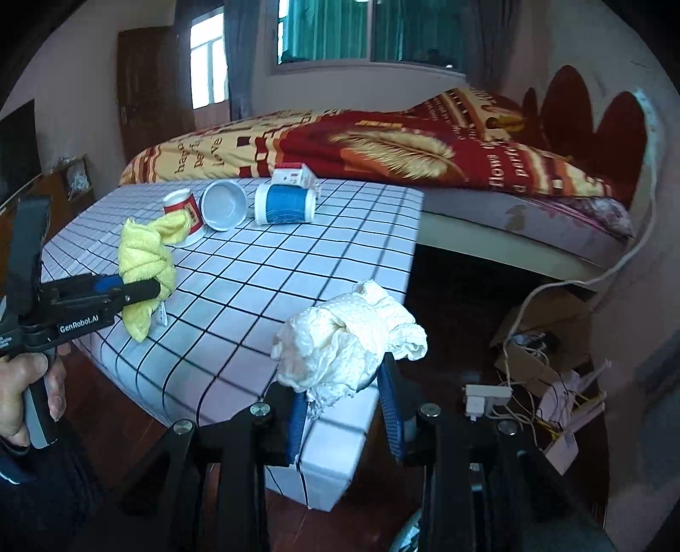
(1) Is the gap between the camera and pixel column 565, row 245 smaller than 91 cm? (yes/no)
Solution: yes
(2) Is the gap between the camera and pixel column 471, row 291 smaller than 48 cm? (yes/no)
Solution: no
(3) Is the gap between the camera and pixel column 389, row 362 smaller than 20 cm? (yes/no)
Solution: yes
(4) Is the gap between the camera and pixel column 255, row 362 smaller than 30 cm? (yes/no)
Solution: yes
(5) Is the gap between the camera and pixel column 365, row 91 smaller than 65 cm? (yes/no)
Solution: no
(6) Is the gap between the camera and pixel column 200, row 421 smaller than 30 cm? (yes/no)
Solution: yes
